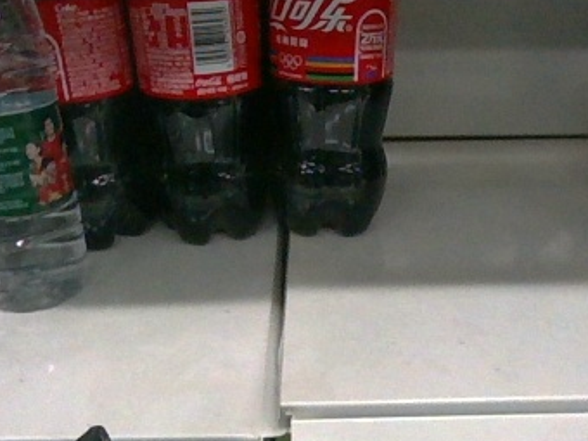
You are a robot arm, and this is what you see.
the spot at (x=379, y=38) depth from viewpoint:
40.8 cm
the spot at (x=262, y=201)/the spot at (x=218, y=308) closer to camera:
the spot at (x=218, y=308)
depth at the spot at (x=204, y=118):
42.7 cm
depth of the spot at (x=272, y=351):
36.4 cm
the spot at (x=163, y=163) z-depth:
44.9 cm
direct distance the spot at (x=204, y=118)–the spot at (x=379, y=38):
11.4 cm
